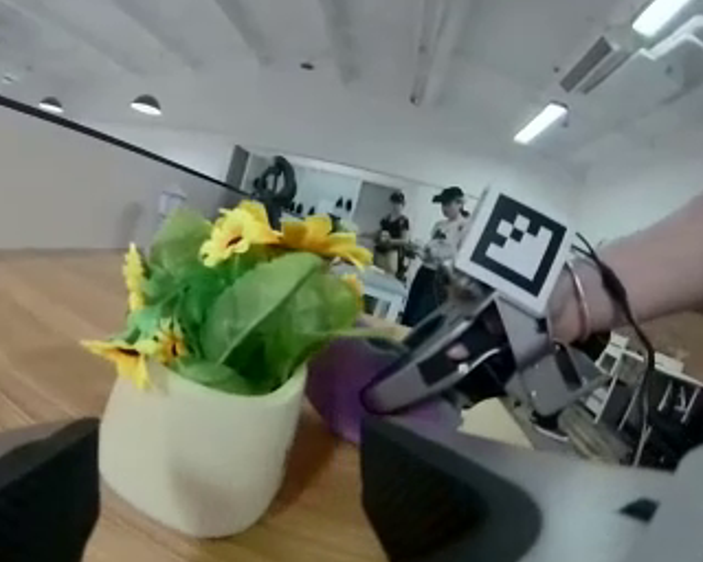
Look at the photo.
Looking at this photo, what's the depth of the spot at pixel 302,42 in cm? about 421.6 cm
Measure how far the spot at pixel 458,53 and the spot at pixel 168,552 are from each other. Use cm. about 495.6 cm
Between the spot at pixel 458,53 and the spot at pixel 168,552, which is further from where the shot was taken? the spot at pixel 458,53
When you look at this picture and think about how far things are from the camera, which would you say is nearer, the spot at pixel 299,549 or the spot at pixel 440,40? the spot at pixel 299,549
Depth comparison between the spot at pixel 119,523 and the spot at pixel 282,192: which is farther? the spot at pixel 282,192
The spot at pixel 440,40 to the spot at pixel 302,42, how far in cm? about 205.1 cm
